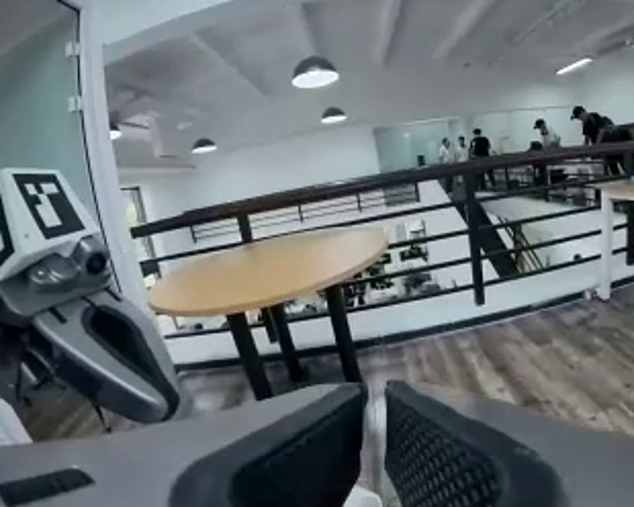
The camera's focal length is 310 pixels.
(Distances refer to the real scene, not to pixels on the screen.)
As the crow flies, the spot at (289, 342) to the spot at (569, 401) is 135.2 centimetres.
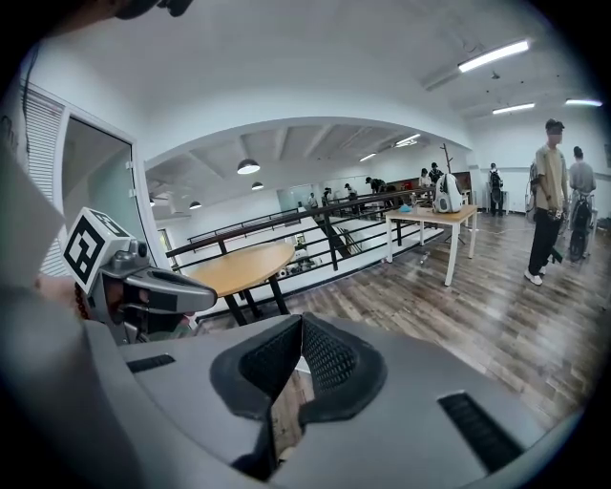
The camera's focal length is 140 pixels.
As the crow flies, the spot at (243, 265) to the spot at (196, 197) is 620.4 centimetres.
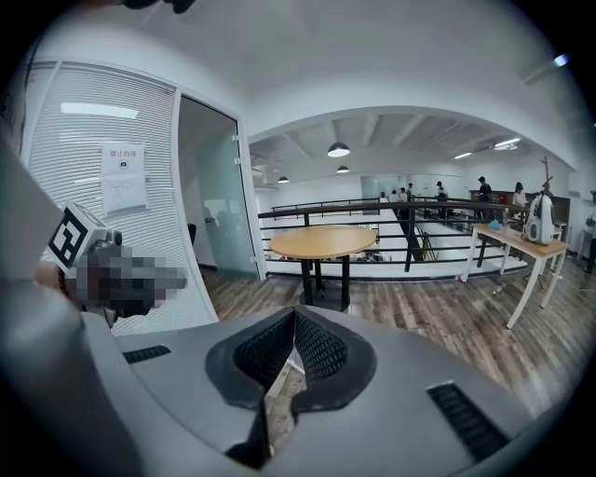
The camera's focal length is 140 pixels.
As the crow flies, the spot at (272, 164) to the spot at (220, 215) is 453.8 centimetres.
